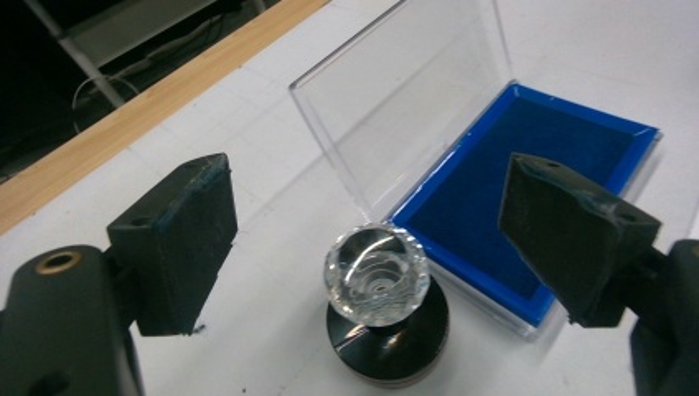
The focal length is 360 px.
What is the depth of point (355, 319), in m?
0.112
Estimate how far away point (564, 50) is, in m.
0.265
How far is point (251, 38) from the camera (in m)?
0.387
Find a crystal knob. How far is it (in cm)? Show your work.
Pixel: (376, 273)
Endpoints: (325, 275), (429, 275)
Size in the image = 429 - 325 = 104 px
True size: about 3.3 cm
Depth = focal length * true size / size in the image = 360 * 3.3 / 104 = 11.4 cm
